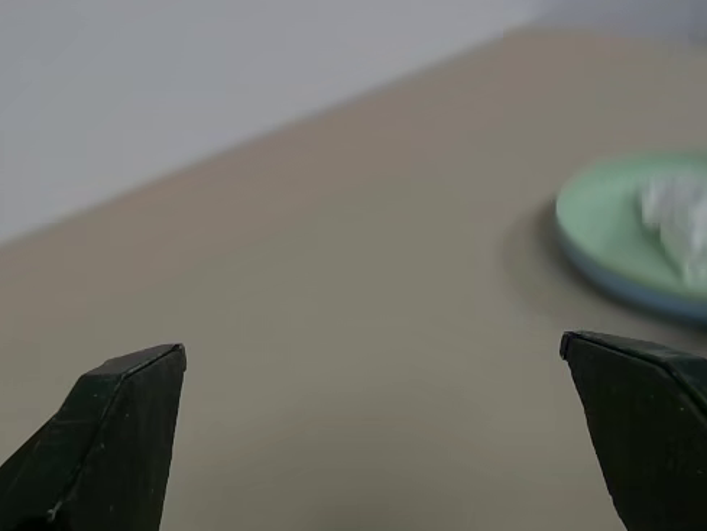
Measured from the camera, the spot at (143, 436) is 78mm away.
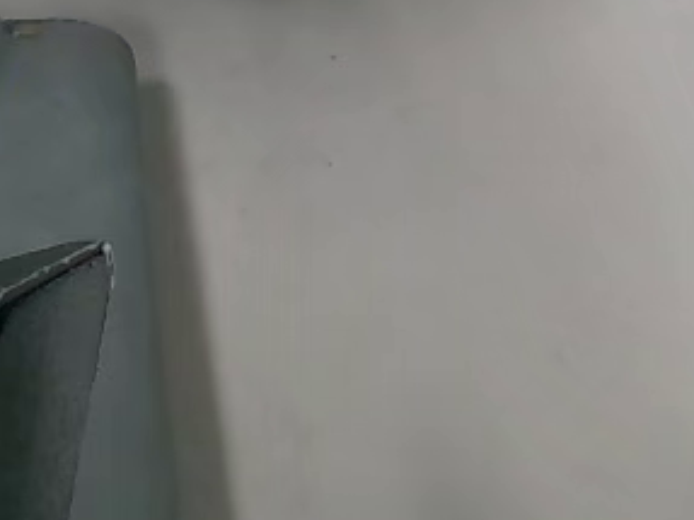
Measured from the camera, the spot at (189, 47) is 252mm away.
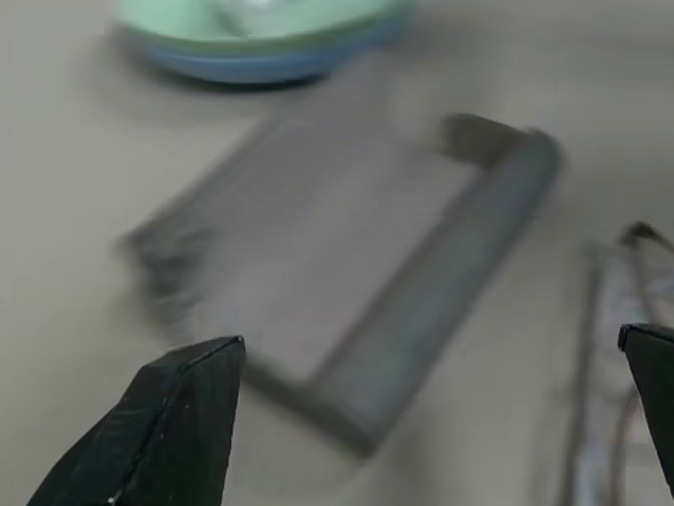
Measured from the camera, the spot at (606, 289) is 204mm away.
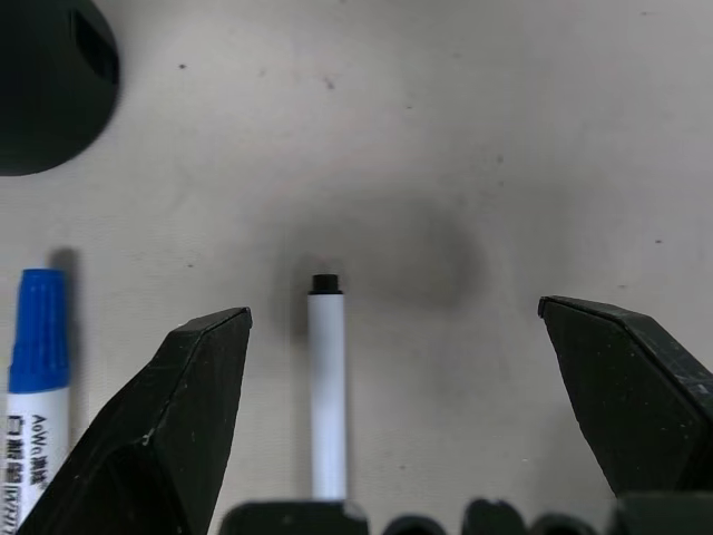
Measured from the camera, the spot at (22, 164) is 117mm away.
